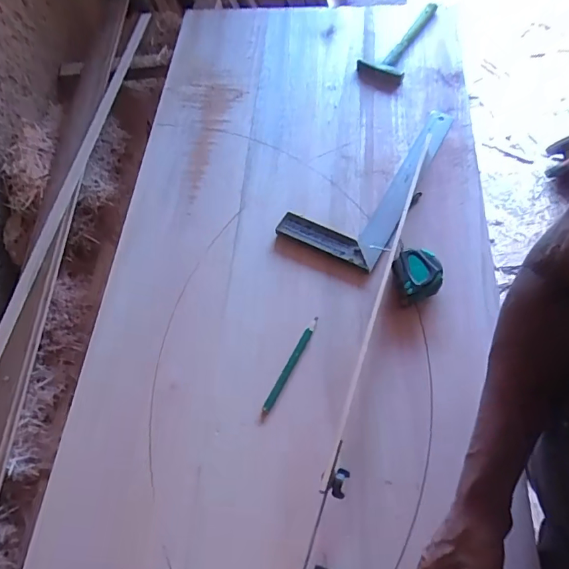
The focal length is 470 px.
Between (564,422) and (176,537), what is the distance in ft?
1.404

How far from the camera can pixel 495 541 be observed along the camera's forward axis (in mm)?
414

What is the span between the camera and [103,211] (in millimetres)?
848

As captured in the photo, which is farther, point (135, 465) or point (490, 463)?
point (135, 465)

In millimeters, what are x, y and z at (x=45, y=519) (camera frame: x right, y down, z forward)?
(-275, 272, 538)

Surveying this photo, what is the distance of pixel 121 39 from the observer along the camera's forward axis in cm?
97.1

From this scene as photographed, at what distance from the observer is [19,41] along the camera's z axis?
84.5 cm

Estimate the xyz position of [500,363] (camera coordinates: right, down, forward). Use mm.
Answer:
(199, 73, 430)

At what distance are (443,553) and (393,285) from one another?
318 millimetres

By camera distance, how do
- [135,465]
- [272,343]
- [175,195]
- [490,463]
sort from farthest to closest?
[175,195], [272,343], [135,465], [490,463]

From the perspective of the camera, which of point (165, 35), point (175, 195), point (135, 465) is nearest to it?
point (135, 465)

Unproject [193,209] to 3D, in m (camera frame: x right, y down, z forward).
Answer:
(-0.147, -0.121, 0.750)

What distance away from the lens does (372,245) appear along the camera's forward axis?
68.6 cm

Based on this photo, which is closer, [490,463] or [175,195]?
[490,463]

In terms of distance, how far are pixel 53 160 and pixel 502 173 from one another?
4.851 ft

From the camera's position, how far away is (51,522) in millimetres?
535

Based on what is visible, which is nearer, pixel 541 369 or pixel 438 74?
pixel 541 369

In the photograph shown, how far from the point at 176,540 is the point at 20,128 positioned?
740mm

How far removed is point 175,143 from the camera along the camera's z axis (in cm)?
81.6

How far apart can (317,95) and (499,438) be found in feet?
2.213

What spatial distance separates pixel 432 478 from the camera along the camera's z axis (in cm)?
62.5

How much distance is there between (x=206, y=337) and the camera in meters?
0.646

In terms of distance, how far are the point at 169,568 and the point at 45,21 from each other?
982mm
